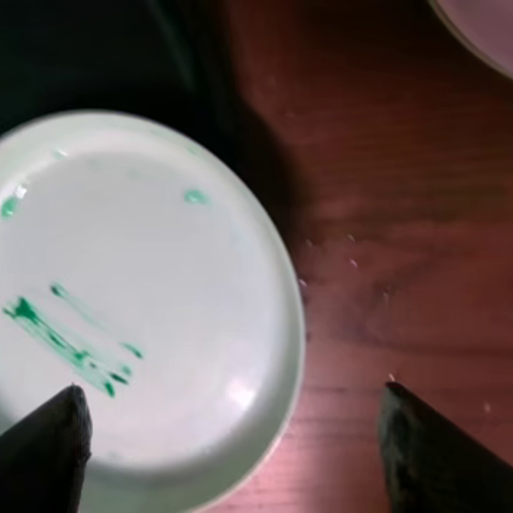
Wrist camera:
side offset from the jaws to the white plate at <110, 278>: 5.5 cm to the left.
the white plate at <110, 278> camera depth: 21.8 cm.
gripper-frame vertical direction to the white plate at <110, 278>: Down.
